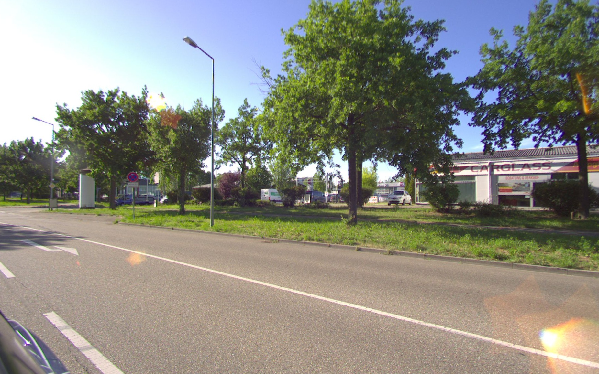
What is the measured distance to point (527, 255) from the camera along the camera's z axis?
816 cm

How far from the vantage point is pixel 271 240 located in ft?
39.5

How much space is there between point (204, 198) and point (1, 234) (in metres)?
22.9

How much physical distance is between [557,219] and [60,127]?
3685 cm

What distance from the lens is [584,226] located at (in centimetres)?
1345

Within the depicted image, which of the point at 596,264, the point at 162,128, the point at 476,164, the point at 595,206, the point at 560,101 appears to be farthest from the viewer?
the point at 476,164

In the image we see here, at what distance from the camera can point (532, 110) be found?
46.9 ft

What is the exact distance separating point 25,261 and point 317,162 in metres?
13.5

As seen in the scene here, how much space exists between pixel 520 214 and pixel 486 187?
11.0m

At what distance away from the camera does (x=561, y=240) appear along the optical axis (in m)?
9.61

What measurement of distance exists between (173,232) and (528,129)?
17413 millimetres

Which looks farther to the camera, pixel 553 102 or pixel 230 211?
pixel 230 211

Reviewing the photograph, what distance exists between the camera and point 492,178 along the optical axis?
89.2 ft

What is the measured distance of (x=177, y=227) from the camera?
1682 centimetres

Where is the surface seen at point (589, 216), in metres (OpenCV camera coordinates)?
(13.30, 1.32, 15.12)

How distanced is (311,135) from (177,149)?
374 inches

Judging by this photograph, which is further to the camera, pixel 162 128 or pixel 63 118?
pixel 63 118

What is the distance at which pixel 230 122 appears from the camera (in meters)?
29.1

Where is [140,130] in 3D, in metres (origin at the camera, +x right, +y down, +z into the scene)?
(-13.73, -4.72, 27.63)

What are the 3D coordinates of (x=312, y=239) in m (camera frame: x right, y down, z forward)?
(0.46, 1.79, 11.40)

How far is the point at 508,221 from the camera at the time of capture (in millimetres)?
15845

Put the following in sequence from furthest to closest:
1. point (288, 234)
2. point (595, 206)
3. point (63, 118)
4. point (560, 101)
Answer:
point (63, 118)
point (595, 206)
point (560, 101)
point (288, 234)
